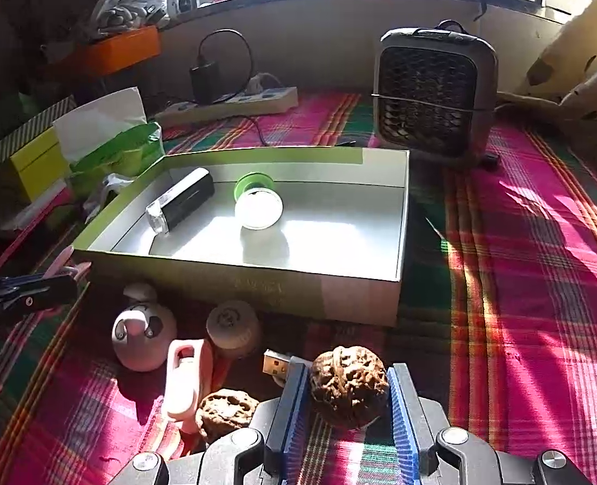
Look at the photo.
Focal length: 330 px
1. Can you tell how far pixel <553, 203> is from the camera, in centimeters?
24.1
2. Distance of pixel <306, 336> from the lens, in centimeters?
17.2
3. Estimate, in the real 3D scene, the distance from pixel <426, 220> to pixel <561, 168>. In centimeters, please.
23.2
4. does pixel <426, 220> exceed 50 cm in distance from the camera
no
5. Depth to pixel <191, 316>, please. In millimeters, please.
194
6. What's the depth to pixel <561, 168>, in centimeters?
29.6
